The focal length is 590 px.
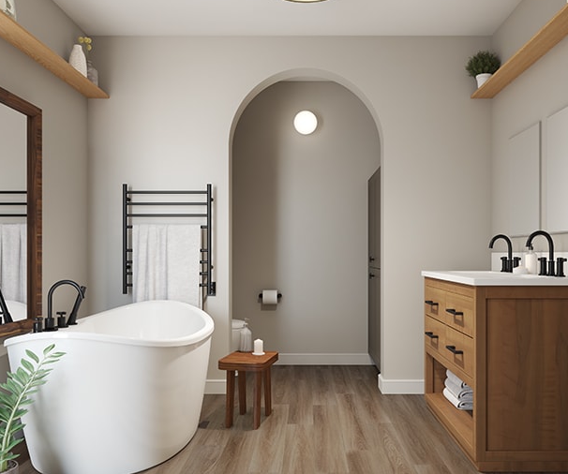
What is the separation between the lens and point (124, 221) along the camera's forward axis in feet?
14.3

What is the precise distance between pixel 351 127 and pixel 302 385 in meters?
2.45

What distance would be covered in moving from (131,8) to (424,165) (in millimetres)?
2304

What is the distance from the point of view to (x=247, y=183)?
5585 millimetres

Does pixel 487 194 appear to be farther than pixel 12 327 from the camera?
Yes

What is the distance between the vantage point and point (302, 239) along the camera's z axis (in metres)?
5.56

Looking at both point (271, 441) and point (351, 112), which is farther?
point (351, 112)

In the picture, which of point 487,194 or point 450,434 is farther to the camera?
point 487,194

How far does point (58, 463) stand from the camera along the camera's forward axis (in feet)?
8.72

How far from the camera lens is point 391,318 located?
434cm

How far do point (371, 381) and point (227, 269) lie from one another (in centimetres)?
153

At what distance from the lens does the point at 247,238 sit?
18.3ft

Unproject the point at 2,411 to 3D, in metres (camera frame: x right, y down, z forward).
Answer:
(-1.18, 0.73, 2.49)

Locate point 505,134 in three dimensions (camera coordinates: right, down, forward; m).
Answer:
(1.55, -0.72, 4.09)

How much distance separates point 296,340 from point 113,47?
297 cm

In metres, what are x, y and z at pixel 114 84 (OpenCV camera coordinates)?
(-1.25, -1.13, 4.45)

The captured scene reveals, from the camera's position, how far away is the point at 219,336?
437cm

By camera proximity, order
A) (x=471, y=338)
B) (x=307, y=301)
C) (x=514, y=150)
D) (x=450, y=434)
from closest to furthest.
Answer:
(x=471, y=338), (x=450, y=434), (x=514, y=150), (x=307, y=301)

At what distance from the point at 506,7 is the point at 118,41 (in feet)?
9.03

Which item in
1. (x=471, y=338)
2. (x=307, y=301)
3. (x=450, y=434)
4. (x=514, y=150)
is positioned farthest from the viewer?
(x=307, y=301)

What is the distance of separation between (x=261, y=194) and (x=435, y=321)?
243 cm

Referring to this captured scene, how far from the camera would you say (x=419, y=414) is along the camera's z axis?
3.75 m

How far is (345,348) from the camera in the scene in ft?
18.2
